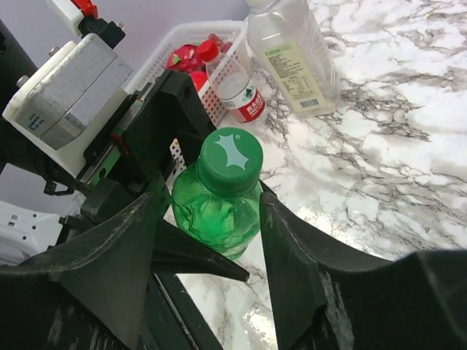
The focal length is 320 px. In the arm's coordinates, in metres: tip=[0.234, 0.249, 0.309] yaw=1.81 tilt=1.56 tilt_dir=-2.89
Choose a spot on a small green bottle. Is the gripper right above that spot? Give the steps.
Small green bottle: pixel (216, 192)
Going straight down, the gripper lands at: (356, 320)
Gap right in the picture ≈ 0.004 m
Gap up in the picture ≈ 0.005 m
Picture right, in the arm's axes = (cos(yaw), sin(yaw)) = (cos(1.81), sin(1.81)) = (-0.237, 0.972)
Picture up, in the arm's axes = (-sin(yaw), cos(yaw)) = (-0.972, -0.237)
Move = gap right * picture right + gap up * picture up = 0.004 * (-0.237, 0.972) + 0.005 * (-0.972, -0.237) = (-0.006, 0.003) m
Goal = tip + move = (0.234, 0.249) + (-0.006, 0.003) = (0.228, 0.252) m
Length of the move = sqrt((-0.006)^2 + 0.003^2) = 0.007 m
Lined up (within 0.02 m)? 0.007 < 0.02, so yes
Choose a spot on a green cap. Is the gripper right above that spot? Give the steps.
Green cap: pixel (229, 162)
Going straight down, the gripper lands at: (356, 320)
Gap right in the picture ≈ 0.018 m (measured in the arm's xy plane; from this camera angle, the point appears left of the landing spot)
Gap up in the picture ≈ 0.010 m
Picture right, in the arm's axes = (cos(yaw), sin(yaw)) = (cos(1.81), sin(1.81)) = (-0.237, 0.972)
Picture up, in the arm's axes = (-sin(yaw), cos(yaw)) = (-0.972, -0.237)
Move = gap right * picture right + gap up * picture up = 0.018 * (-0.237, 0.972) + 0.010 * (-0.972, -0.237) = (-0.014, 0.015) m
Goal = tip + move = (0.234, 0.249) + (-0.014, 0.015) = (0.220, 0.264) m
Length of the move = sqrt((-0.014)^2 + 0.015^2) = 0.021 m
Lined up (within 0.02 m)? 0.021 >= 0.02, so no
